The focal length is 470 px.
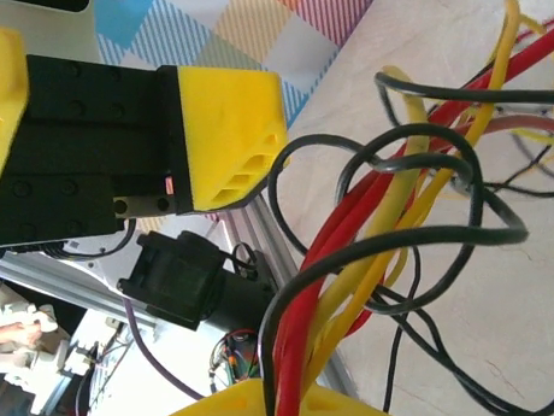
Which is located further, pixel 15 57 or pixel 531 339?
pixel 531 339

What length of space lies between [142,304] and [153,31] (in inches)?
16.32

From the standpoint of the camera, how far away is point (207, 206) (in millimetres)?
186

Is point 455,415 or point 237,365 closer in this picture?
point 455,415

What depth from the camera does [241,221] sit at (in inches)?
28.16

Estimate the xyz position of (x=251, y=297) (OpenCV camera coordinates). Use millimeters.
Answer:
(-27, 93, 490)

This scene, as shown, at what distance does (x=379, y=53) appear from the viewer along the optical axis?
22.67 inches

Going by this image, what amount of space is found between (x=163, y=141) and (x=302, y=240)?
341 millimetres

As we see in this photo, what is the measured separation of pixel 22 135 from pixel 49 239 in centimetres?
3.8

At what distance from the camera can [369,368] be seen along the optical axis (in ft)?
1.152

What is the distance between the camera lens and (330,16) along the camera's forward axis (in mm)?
719

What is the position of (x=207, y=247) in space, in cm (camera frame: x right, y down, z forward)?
(-6.9, 4.0, 46.7)

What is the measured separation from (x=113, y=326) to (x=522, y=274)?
3.062 ft

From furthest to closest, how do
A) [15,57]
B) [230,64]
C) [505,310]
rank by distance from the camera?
[230,64] > [505,310] > [15,57]

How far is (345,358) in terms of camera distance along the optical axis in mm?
378

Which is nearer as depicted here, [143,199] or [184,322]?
[143,199]

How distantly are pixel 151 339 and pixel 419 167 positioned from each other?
82.5 cm

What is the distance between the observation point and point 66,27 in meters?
0.187

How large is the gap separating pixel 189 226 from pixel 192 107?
2.077 feet

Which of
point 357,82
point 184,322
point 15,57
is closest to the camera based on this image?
point 15,57

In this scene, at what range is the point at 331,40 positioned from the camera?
735 mm

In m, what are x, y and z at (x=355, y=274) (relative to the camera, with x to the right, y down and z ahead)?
(0.011, 0.009, 0.065)

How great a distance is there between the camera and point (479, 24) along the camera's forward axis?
1.418 ft
